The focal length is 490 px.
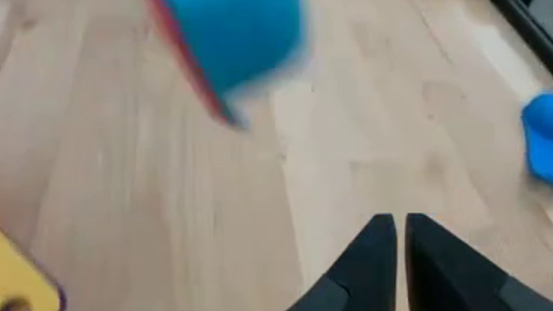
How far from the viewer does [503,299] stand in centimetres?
6.3

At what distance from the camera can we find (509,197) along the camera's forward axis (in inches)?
13.30

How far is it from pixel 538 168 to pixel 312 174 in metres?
0.175

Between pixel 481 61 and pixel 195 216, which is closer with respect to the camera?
pixel 195 216

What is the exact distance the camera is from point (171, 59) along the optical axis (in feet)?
1.311

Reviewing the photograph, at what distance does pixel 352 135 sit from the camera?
36.4 cm

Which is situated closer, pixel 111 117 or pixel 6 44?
pixel 111 117

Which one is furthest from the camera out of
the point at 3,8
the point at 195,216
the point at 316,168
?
the point at 3,8

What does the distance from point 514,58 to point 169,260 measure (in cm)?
39.7

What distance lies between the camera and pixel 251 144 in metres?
0.345

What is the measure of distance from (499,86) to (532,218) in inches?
6.32

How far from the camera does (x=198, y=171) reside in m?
0.321

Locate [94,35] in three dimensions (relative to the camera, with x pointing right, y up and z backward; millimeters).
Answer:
(-142, 95, -410)

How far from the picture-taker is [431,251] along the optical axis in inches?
3.24

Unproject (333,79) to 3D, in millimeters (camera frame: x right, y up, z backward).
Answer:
(48, 64, -411)

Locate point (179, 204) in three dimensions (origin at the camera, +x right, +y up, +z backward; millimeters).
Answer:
(-56, -29, -301)

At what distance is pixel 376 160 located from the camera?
1.140 feet

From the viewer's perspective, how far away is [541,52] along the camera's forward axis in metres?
0.484

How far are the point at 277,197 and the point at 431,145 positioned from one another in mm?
134

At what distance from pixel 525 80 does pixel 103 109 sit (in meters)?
0.374

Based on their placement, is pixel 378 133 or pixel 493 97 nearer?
pixel 378 133

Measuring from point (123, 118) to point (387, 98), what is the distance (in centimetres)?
20.3

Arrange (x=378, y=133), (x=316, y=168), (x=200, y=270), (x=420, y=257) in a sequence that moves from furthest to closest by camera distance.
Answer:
(x=378, y=133) → (x=316, y=168) → (x=200, y=270) → (x=420, y=257)
